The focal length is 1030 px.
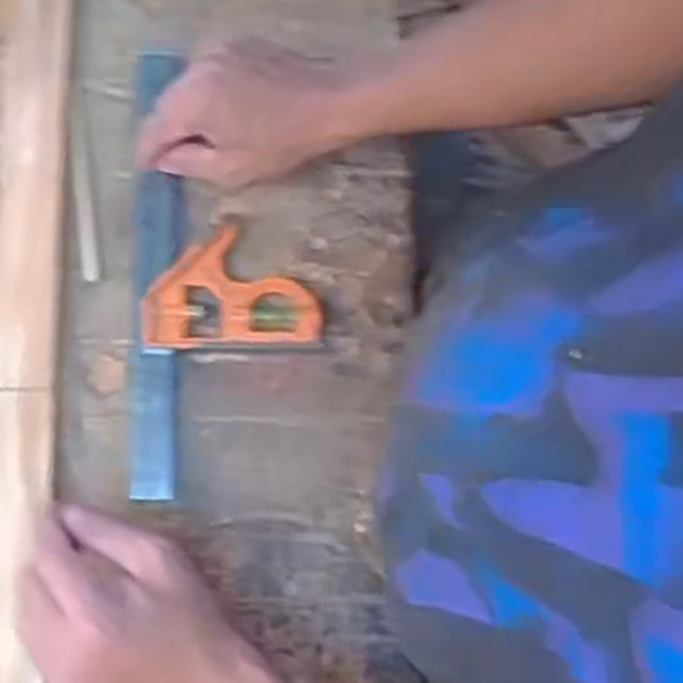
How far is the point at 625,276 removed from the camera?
389 mm

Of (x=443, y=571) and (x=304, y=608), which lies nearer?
(x=443, y=571)

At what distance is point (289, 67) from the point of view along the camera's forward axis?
60.5 cm

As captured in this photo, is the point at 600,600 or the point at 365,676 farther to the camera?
the point at 365,676

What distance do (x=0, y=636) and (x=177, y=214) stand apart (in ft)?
0.979

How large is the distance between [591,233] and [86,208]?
1.199 ft

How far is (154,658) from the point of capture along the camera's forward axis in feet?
1.632

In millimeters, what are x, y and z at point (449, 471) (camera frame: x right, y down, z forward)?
(44, 55, 459)

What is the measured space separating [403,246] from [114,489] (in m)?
0.251

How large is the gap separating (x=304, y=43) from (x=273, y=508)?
32.7cm

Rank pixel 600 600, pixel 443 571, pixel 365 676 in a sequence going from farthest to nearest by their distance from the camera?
1. pixel 365 676
2. pixel 443 571
3. pixel 600 600

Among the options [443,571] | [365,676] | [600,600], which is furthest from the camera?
[365,676]

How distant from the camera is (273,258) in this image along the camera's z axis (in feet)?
2.252

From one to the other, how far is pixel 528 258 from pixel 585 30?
11.8cm

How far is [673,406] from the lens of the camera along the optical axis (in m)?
0.341

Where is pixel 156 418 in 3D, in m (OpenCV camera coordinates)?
(-0.119, 0.049, 0.650)

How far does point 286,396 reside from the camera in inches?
26.64

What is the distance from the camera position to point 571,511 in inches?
15.49

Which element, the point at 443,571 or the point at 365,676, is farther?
the point at 365,676

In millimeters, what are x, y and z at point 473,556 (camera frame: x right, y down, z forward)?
(54, 91, 463)

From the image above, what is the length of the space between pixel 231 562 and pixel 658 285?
0.362 metres

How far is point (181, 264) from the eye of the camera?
2.171 ft

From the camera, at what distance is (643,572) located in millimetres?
355
